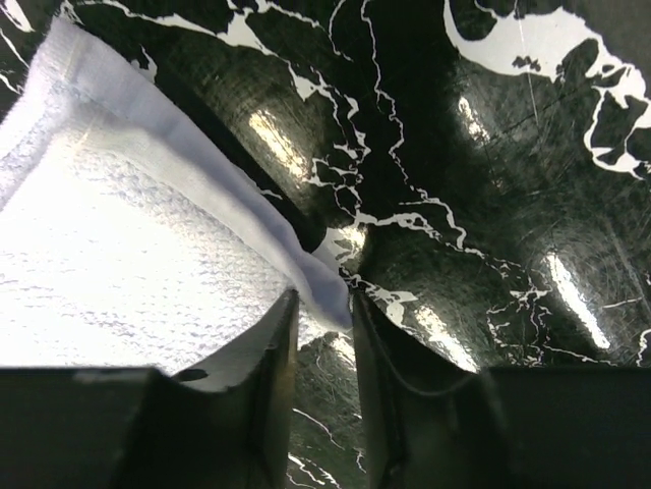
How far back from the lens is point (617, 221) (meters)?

0.117 meters

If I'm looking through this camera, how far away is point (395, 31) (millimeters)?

96 millimeters

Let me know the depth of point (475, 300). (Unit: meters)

0.143 meters

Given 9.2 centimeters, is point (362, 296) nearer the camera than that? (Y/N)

N

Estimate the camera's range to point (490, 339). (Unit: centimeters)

15.4 centimeters

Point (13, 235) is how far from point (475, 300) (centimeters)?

17.1 centimeters

